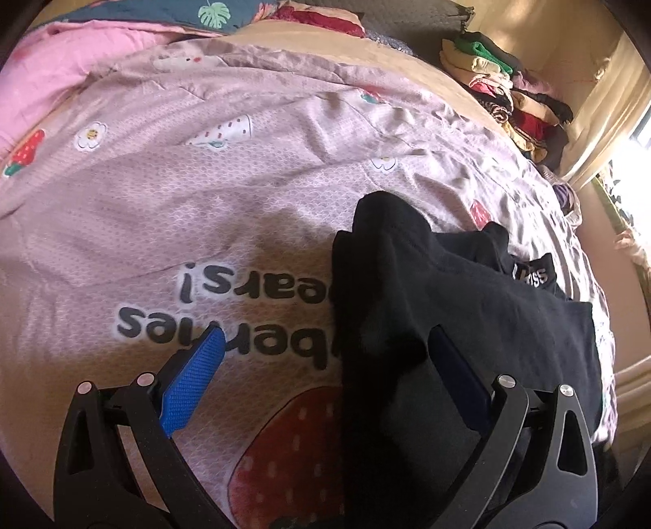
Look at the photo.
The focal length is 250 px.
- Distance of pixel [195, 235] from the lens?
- around 0.132 metres
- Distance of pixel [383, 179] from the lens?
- around 0.211 metres
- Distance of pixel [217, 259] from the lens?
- around 0.130 metres
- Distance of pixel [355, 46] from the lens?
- around 0.687 metres
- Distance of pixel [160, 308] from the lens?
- around 0.108 metres
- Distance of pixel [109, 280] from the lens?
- around 0.101 metres
